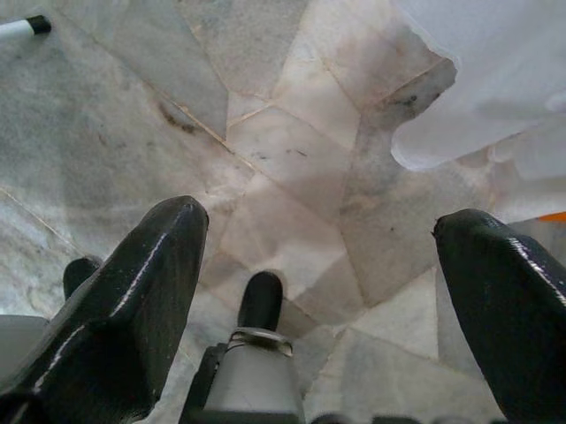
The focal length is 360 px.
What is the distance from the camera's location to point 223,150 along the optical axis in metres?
0.660

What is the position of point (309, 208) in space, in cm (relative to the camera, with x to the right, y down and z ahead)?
(5.1, 0.2, 66.1)

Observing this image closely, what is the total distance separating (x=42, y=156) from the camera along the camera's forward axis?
641mm

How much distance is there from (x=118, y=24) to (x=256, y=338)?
2.086 ft

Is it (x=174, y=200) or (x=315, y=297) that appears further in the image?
(x=315, y=297)

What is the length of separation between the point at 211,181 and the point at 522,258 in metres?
0.615

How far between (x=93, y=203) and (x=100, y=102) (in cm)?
18.5

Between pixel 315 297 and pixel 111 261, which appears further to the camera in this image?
pixel 315 297

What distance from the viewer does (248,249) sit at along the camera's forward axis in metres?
0.652

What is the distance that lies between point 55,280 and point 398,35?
0.779 m

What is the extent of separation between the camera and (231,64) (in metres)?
0.669

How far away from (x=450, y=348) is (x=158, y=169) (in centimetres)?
63.5

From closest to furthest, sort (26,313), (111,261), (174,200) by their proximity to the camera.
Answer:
(111,261) < (174,200) < (26,313)

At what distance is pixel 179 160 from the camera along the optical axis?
654 mm

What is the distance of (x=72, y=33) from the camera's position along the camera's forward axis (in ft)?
2.157

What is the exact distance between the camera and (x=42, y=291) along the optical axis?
0.625 m

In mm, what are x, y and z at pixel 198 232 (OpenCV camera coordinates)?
(-22, 6, 94)

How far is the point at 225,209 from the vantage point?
2.145ft

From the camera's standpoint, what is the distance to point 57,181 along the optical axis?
639 mm

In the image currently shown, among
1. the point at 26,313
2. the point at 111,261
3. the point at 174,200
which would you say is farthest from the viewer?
the point at 26,313

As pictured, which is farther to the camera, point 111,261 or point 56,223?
point 56,223

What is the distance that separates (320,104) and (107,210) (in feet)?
1.427

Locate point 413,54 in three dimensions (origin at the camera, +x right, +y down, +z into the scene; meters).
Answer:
(0.253, -0.297, 0.686)
